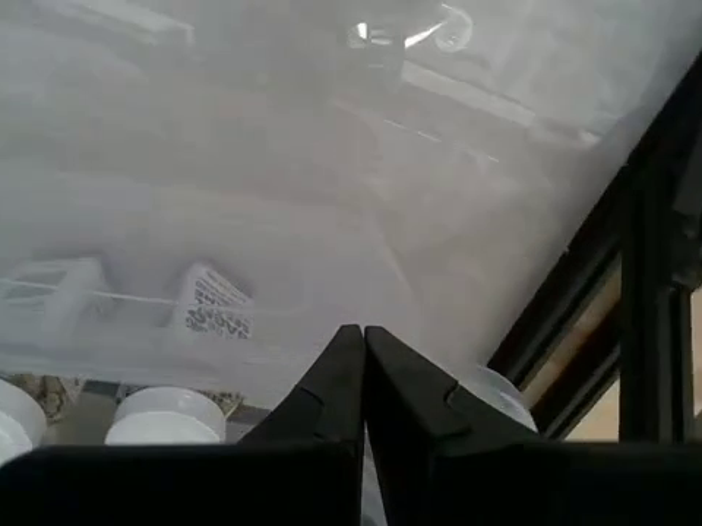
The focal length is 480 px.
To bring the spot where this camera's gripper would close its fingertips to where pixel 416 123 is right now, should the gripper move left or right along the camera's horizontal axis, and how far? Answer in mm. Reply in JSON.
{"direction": "right", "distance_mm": 29}

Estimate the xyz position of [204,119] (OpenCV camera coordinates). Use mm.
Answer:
(-71, -69, 224)

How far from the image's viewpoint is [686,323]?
0.742 feet

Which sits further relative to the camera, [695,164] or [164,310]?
[164,310]

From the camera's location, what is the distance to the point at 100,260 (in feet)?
0.84

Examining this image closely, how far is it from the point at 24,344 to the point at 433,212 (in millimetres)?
254

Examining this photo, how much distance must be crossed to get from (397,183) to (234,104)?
92 mm

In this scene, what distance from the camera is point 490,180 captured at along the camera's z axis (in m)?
0.26

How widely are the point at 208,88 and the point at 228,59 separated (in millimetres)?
17

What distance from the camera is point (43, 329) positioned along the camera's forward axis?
0.880ft

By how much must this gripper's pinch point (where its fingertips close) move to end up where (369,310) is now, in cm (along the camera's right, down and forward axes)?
(0.7, 1.1, 18.5)

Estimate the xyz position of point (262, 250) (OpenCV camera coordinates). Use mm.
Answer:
(-50, -7, 264)

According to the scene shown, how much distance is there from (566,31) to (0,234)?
303 millimetres

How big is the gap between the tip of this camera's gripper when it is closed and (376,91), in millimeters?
156

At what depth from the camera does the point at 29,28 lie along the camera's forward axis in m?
0.20

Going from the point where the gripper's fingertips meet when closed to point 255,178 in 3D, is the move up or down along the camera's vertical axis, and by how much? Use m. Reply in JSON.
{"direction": "up", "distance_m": 0.062}

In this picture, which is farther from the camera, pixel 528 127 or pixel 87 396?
pixel 87 396

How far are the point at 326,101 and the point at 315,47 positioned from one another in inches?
0.97

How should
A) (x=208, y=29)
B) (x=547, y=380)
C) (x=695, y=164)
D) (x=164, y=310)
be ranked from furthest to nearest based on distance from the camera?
1. (x=547, y=380)
2. (x=164, y=310)
3. (x=695, y=164)
4. (x=208, y=29)

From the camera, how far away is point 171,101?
8.61 inches

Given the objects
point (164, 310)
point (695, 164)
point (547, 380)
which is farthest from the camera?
point (547, 380)

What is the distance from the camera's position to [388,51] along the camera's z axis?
0.22 meters

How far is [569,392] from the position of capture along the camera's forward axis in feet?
1.08

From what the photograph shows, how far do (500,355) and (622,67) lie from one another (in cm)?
18.1

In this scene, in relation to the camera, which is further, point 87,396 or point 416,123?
point 87,396

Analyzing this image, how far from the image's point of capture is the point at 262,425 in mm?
62

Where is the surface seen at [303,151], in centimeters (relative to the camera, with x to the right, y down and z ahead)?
(-2.4, -5.6, 23.9)
